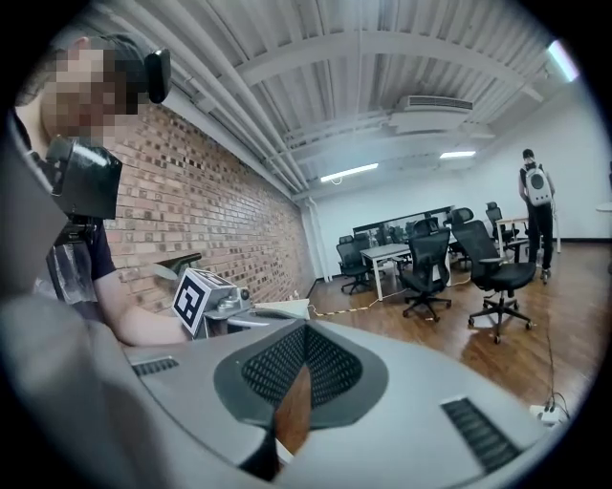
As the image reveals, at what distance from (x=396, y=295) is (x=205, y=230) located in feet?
8.980

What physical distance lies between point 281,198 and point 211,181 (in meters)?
1.903

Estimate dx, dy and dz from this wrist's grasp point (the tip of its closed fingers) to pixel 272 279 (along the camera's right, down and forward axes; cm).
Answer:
(-40.3, 40.9, 167.7)

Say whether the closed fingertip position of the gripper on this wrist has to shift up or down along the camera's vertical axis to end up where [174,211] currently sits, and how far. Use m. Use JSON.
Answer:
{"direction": "up", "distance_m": 0.253}

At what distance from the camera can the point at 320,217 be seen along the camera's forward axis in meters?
4.092

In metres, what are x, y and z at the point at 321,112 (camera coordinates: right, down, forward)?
(0.256, -1.903, 1.641)

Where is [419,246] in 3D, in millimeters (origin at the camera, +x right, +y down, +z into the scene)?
(1199, 37, 1260)

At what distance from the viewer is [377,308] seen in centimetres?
187.6

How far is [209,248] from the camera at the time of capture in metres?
0.958

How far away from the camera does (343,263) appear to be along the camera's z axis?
3.020m

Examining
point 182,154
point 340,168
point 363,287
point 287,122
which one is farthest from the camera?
point 340,168

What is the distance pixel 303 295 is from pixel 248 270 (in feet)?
5.806

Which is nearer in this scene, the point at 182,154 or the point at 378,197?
the point at 182,154

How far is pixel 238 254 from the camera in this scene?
1.266 m

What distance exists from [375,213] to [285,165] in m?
2.806

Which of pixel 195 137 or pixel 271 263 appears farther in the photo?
pixel 271 263

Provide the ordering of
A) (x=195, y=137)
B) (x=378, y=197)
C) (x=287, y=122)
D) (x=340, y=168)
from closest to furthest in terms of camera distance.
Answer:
(x=195, y=137) → (x=287, y=122) → (x=340, y=168) → (x=378, y=197)

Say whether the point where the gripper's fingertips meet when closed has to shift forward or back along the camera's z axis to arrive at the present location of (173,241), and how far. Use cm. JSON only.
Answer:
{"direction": "forward", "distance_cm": 57.5}

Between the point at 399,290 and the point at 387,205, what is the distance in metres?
2.460

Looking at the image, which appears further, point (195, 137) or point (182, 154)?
point (195, 137)

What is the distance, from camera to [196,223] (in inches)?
34.35

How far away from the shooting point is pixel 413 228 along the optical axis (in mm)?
1290

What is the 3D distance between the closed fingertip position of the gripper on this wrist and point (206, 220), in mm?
1158

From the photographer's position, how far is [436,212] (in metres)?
3.227

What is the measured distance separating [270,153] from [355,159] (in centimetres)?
202.0

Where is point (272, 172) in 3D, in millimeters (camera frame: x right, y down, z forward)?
(-602, -1339, 2507)

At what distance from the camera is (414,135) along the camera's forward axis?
184.3cm
